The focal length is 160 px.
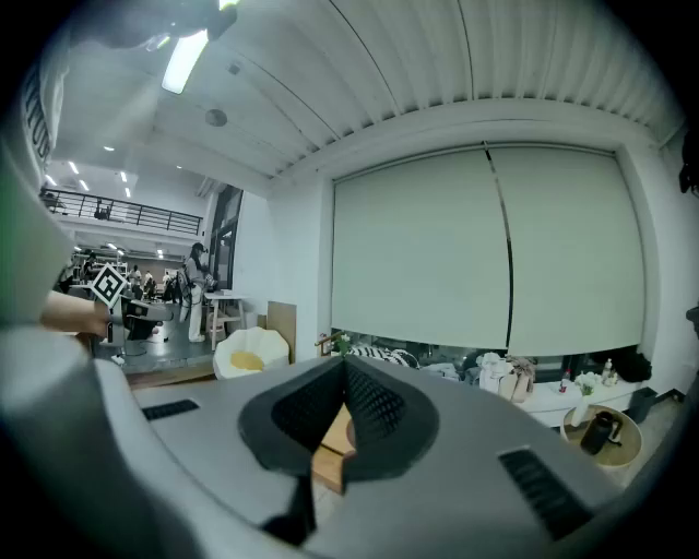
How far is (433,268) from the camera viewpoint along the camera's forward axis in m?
1.347

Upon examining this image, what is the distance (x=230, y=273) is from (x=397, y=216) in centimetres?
390.2

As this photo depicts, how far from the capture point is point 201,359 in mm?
1604

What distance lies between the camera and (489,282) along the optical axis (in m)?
1.090

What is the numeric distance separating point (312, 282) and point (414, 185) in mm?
1471

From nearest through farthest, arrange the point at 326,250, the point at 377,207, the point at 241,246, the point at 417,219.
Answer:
the point at 417,219
the point at 377,207
the point at 326,250
the point at 241,246

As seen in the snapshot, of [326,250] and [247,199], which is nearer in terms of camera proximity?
[326,250]

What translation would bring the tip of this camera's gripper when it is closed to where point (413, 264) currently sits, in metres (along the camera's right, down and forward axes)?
(0.605, -0.177, 1.334)

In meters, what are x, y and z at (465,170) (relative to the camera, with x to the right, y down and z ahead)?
(1.092, -0.993, 1.178)

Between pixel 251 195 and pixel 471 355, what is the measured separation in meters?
4.384

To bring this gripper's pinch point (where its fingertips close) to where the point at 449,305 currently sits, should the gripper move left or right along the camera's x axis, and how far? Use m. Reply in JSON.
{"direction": "right", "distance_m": 0.864}

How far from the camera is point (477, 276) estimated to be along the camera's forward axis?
3.755 ft

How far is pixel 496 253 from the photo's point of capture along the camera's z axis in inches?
41.98

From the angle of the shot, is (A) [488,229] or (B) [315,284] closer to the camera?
(A) [488,229]

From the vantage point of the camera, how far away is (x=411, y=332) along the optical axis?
55.74 inches

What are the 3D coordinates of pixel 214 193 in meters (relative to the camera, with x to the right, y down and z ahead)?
(-5.399, -3.452, 5.253)

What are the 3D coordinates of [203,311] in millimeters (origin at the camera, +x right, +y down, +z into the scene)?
(-2466, 573, 2299)

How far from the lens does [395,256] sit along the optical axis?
5.032 feet

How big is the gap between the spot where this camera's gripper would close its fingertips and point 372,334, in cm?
162.2

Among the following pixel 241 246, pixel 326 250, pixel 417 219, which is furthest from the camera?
pixel 241 246

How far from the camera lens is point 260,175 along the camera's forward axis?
222.3cm

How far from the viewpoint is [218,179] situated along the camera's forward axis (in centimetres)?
175.7

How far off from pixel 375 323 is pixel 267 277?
5.732ft

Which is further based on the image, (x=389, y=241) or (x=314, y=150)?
(x=314, y=150)

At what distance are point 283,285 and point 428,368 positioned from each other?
6.350ft

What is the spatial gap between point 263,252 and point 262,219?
0.610 m

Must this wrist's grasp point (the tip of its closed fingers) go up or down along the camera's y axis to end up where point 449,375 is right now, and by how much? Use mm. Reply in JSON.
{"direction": "down", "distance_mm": 794}
